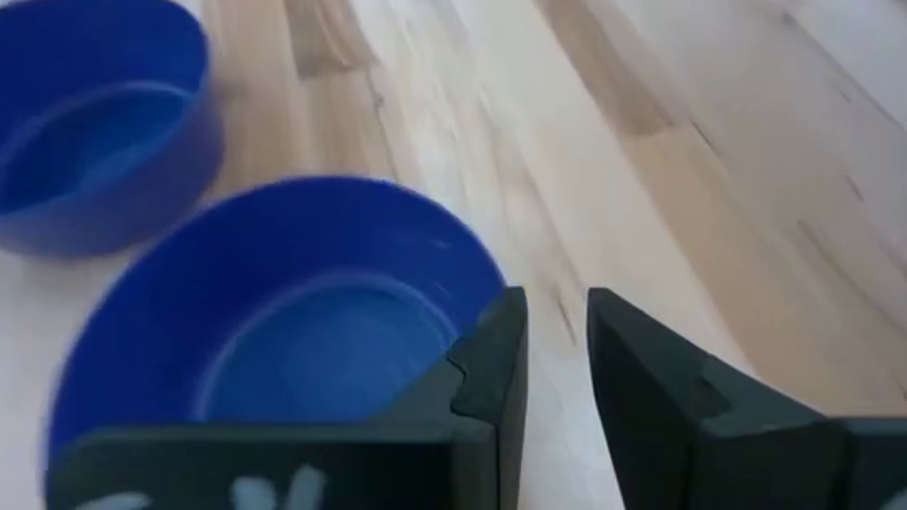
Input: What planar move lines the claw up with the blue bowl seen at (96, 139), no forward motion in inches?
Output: 7.6 to the left, 0.1 up
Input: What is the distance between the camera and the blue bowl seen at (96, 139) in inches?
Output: 9.4
